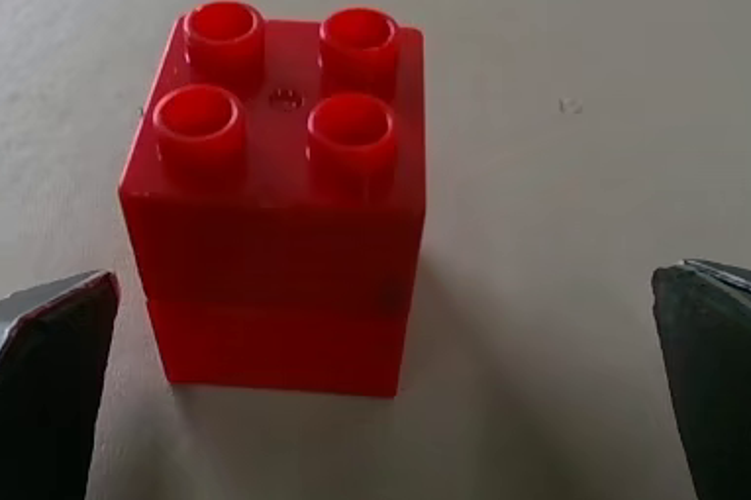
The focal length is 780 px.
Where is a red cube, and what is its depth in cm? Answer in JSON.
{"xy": [277, 197], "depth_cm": 8.5}
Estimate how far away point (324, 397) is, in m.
0.108
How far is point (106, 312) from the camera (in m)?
0.093
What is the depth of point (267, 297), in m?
0.094
